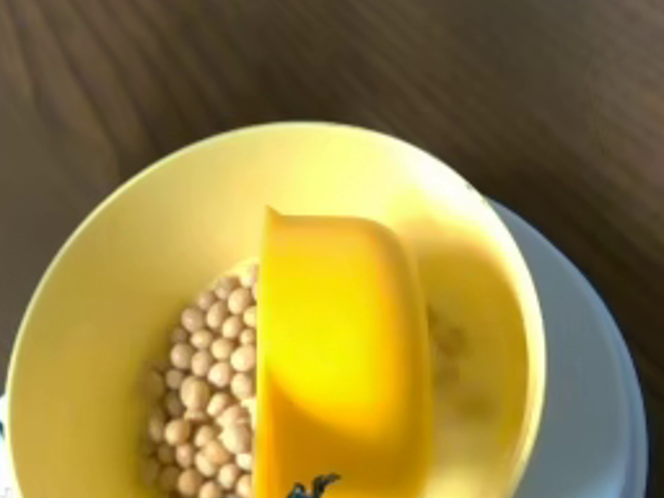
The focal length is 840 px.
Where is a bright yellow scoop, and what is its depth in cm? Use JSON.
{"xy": [341, 296], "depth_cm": 14.8}
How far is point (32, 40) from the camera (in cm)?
37.6
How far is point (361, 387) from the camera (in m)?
0.143
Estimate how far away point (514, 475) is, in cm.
15.0
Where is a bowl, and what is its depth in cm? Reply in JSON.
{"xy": [175, 232], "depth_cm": 22.2}
